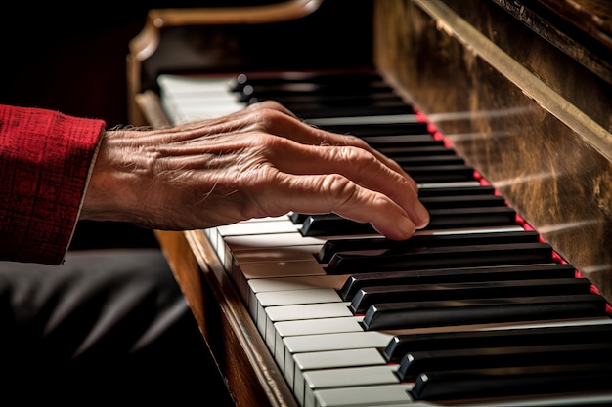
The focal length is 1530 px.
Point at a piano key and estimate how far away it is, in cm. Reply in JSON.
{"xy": [482, 311], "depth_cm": 56.7}
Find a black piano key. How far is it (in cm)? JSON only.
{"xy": [466, 291], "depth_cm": 57.9}
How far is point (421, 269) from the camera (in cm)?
60.6
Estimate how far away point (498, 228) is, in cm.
65.4
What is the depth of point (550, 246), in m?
0.63
